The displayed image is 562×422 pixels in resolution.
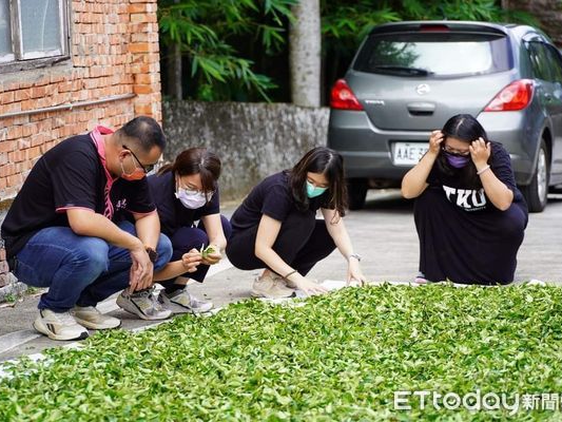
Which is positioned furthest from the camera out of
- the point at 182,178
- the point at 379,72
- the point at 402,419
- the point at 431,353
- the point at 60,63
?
the point at 379,72

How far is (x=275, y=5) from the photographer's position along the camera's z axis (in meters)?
14.2

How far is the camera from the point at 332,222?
336 inches

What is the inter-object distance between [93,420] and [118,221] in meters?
2.55

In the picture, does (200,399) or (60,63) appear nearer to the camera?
(200,399)

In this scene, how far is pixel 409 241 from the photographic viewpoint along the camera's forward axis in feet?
36.8

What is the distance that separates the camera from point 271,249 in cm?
844

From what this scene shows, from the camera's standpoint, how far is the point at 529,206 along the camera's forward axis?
13061mm

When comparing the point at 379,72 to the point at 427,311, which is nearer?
the point at 427,311

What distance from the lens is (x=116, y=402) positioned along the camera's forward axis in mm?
5518

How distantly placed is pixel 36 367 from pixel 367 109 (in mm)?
6922

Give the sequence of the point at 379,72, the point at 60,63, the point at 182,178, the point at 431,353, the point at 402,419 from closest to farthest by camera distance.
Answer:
the point at 402,419 → the point at 431,353 → the point at 182,178 → the point at 60,63 → the point at 379,72

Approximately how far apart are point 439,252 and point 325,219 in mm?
881

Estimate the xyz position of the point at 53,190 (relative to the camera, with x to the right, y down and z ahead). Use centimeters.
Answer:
(-128, -12, 721)

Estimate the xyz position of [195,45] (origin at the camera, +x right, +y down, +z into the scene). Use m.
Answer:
(-0.94, -1.82, 14.16)

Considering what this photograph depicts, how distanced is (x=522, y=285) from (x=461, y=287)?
1.37ft

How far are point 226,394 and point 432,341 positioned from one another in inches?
57.6

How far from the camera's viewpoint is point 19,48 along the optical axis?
912cm

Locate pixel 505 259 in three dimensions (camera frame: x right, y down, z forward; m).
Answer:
(1.55, 0.33, 8.90)

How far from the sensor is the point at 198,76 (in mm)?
15773

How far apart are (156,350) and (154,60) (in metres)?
4.77

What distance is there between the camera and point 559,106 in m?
13.3

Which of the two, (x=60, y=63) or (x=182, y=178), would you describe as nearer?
(x=182, y=178)
